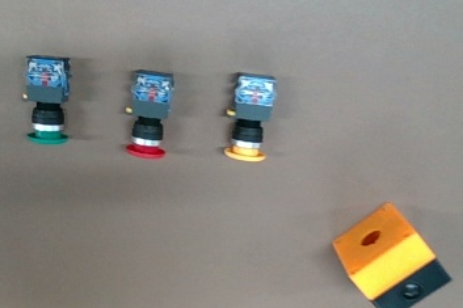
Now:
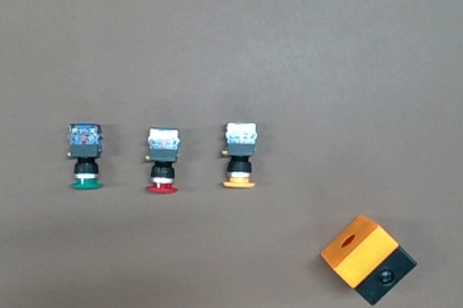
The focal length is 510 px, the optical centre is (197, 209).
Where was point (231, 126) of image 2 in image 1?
[243, 81]
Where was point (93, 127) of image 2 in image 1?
[58, 63]
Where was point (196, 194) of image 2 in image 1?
[188, 159]
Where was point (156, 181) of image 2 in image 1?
[139, 142]
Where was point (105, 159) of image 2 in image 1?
[74, 103]
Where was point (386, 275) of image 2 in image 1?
[411, 289]
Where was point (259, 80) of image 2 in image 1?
[287, 17]
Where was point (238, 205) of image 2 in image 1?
[240, 177]
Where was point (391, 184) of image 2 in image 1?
[434, 169]
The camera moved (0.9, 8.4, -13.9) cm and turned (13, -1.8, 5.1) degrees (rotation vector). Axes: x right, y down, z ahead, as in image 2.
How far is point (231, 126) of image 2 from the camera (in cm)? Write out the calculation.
Match in image 1: (243, 81)
Lens distortion: small
Without the rotation = (243, 81) rotated by (-13, 1.8, -5.1) degrees = (251, 195)
Parallax in y = 195 - 126 = 69 px
Pixels from centre = 195 - 209 = -14 px
Depth = (focal length * move down - pixels from centre * move ahead) / parallax = (510 * 8.4 - (-14) * (-13.9)) / 69 = (4284 - 194.6) / 69 = 4089.4 / 69 = 59.3 cm
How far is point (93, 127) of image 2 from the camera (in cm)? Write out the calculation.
Match in image 1: (58, 63)
Lens distortion: small
Without the rotation = (58, 63) rotated by (-13, 1.8, -5.1) degrees = (73, 195)
Parallax in y = 195 - 127 = 68 px
Pixels from centre = 195 - 209 = -14 px
Depth = (focal length * move down - pixels from centre * move ahead) / parallax = (510 * 8.4 - (-14) * (-13.9)) / 68 = (4284 - 194.6) / 68 = 4089.4 / 68 = 60.1 cm
